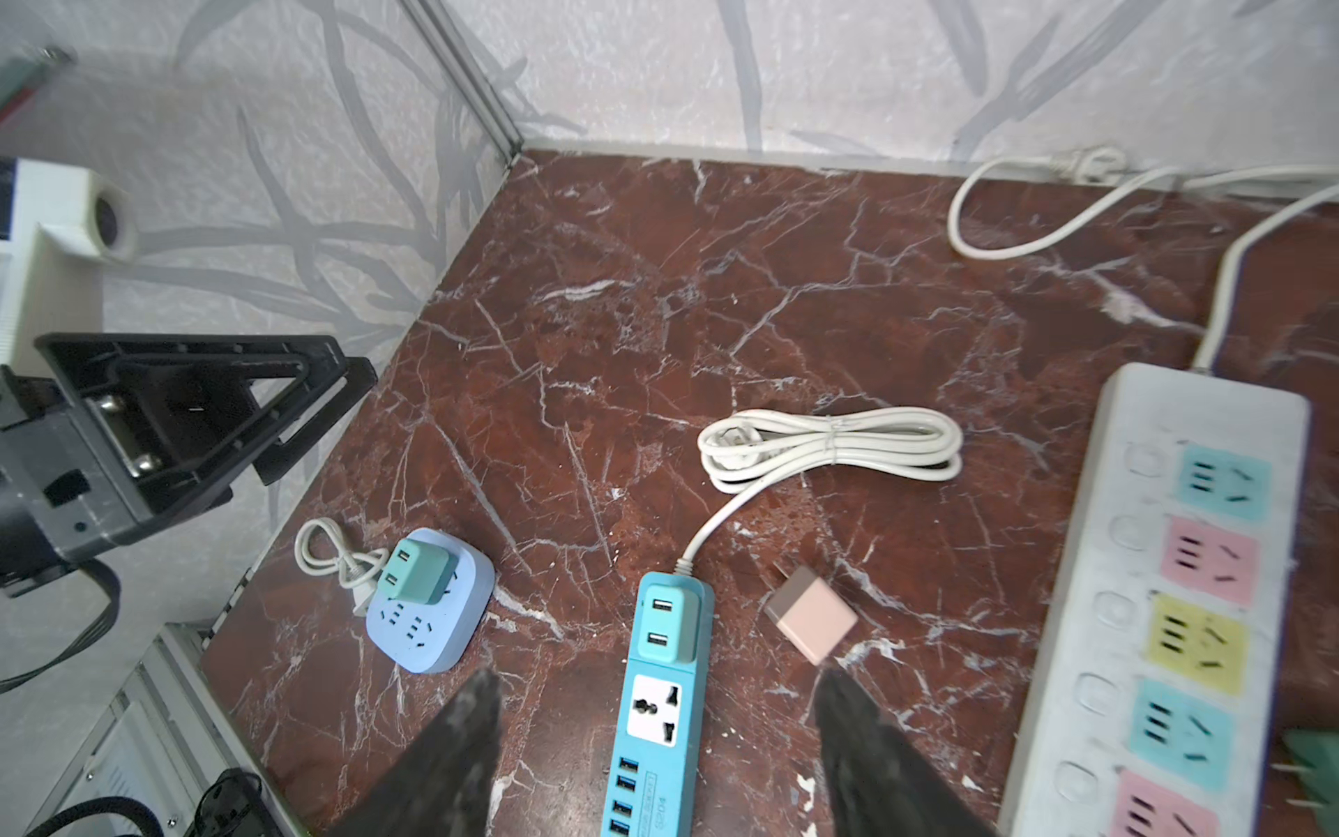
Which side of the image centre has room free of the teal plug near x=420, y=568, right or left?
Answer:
right
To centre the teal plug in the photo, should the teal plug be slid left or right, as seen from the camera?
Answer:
right
